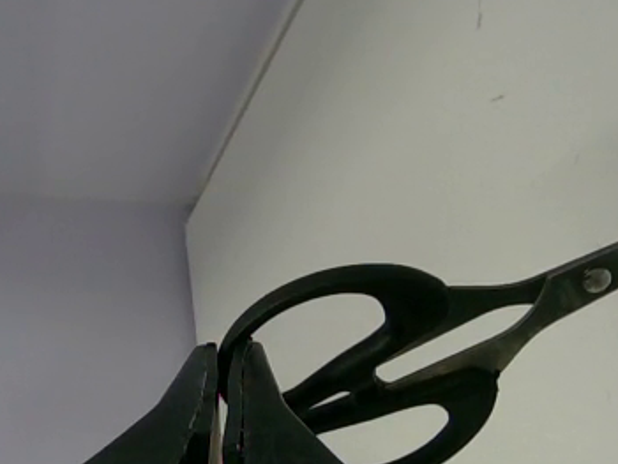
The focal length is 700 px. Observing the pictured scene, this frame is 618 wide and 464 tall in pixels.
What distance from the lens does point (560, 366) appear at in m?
0.338

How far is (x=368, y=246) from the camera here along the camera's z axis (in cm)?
51.4

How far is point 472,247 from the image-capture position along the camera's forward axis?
40.3cm

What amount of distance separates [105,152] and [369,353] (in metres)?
0.802

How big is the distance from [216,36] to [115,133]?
19.5 centimetres

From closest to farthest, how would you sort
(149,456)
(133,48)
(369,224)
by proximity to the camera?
1. (149,456)
2. (369,224)
3. (133,48)

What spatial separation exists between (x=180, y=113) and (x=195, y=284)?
0.239 m

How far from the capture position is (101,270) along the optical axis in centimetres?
93.1

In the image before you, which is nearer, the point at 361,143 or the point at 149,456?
the point at 149,456

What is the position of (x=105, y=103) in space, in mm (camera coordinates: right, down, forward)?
(-237, -150, 804)

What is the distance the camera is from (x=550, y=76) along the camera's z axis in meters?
0.353

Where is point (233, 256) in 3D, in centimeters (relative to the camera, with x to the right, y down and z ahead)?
(-8.7, 2.9, 79.7)

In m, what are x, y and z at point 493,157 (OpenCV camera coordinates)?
(0.099, -0.040, 0.389)

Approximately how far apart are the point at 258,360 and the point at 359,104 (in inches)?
16.73

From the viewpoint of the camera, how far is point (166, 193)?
3.267 feet

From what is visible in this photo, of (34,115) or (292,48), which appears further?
(34,115)

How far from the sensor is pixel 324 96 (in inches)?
23.29

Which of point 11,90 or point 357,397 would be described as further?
point 11,90

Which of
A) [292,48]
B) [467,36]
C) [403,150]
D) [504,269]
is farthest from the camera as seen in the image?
[292,48]

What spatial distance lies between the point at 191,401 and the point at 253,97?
0.675 metres

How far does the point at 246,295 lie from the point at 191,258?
24.4 centimetres

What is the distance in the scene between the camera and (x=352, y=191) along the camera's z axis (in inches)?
21.30

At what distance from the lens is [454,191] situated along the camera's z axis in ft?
1.384
